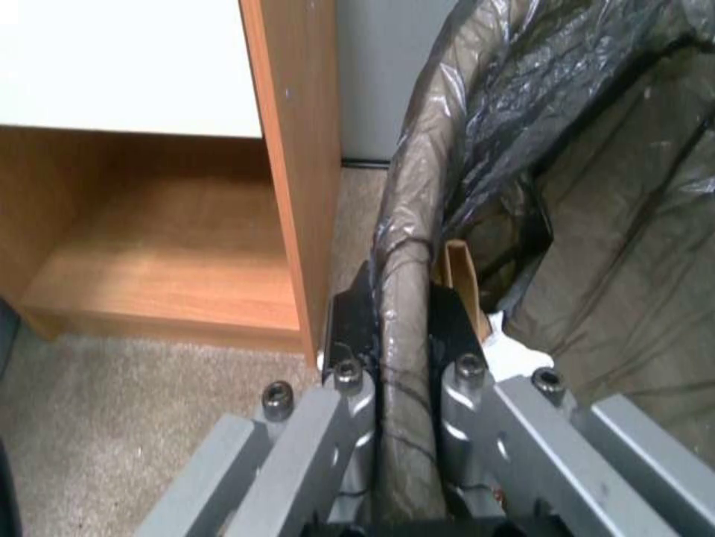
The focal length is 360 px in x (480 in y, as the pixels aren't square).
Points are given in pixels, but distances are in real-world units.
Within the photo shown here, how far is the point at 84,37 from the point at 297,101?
0.529ft

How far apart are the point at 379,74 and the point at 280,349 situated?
1.105 feet

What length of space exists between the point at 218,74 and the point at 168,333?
0.358 m

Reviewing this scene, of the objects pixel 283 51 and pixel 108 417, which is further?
pixel 108 417

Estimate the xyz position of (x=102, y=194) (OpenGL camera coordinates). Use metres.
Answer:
(-0.412, 0.087, -0.586)

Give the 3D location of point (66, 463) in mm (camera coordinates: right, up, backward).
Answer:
(-373, -189, -462)

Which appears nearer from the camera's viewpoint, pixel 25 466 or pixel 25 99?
pixel 25 99

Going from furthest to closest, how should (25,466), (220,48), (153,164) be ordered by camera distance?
1. (153,164)
2. (25,466)
3. (220,48)

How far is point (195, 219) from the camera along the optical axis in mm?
562

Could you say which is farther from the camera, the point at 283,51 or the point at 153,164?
the point at 153,164

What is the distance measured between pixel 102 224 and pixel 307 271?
1.179 ft

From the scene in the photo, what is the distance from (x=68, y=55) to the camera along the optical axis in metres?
0.269

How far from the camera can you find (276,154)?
30.6 cm

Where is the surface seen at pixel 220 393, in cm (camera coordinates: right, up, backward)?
(-19.3, -13.2, -50.8)

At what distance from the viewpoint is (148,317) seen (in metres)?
0.481

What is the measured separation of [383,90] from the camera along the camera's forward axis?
0.564m

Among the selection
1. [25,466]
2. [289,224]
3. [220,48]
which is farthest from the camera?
[25,466]

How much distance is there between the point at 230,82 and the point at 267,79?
0.030m

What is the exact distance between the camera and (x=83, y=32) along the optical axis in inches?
10.22

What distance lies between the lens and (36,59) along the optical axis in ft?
0.897

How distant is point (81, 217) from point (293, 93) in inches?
17.54

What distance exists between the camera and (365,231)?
2.082 ft

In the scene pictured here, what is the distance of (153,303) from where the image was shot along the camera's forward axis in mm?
488
